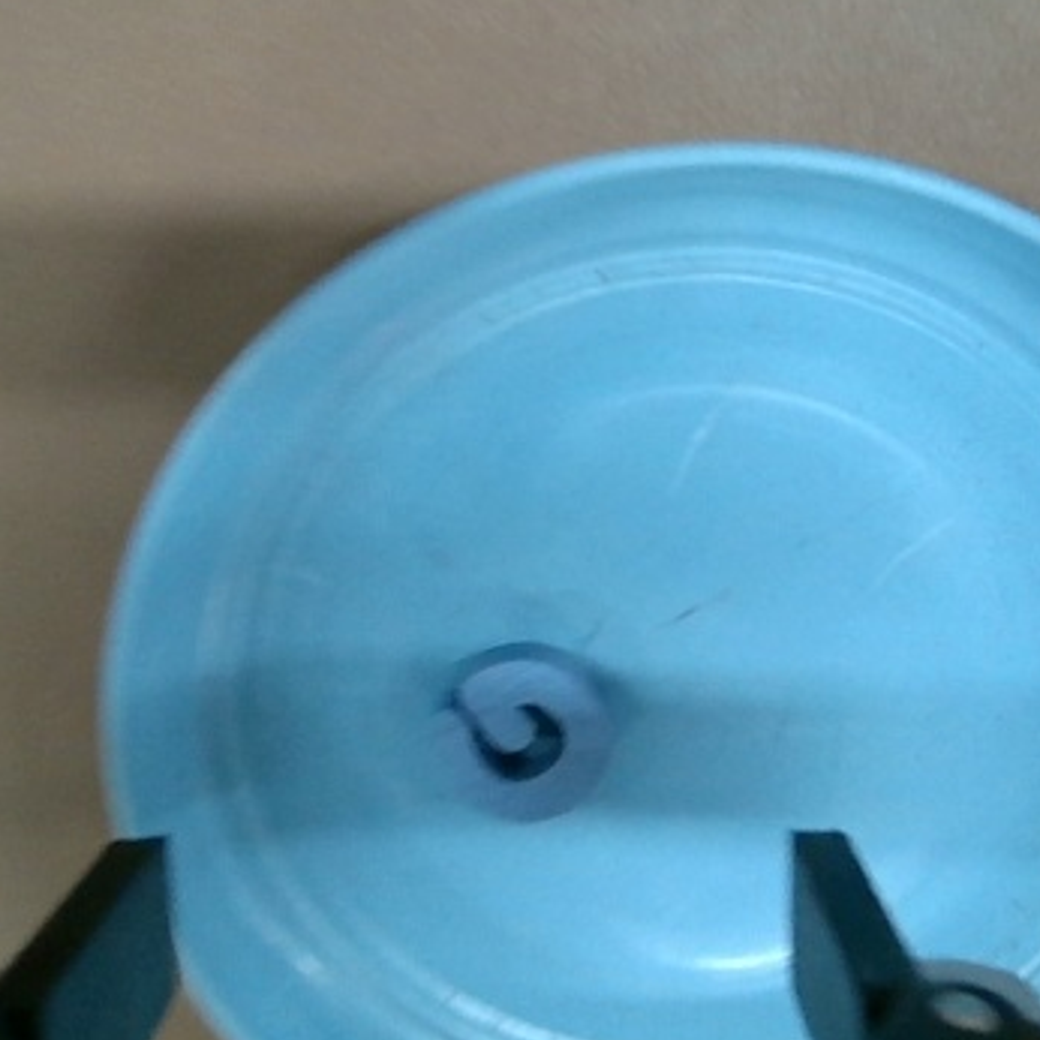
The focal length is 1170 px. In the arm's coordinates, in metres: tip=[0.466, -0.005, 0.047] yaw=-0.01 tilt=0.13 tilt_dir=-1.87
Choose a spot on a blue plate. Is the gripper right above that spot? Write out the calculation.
Blue plate: pixel (1032, 620)
Spot straight below the gripper: (501, 729)
Gap right in the image ≈ 0.094 m
Gap up in the image ≈ 0.018 m
Image right, in the arm's axes = (cos(yaw), sin(yaw)) = (cos(-0.01), sin(-0.01)) = (1.000, -0.010)
Image up, in the arm's axes = (-sin(yaw), cos(yaw)) = (0.010, 1.000)
Move = gap right × image right + gap up × image up = 0.094 × (1.000, -0.010) + 0.018 × (0.010, 1.000) = (0.094, 0.017) m
New position = tip + move = (0.466, -0.005) + (0.094, 0.017) = (0.560, 0.012) m
Length of the move = √(0.094² + 0.017²) = 0.096 m
Lined up (within 0.02 m)? 0.096 ≥ 0.02, so no
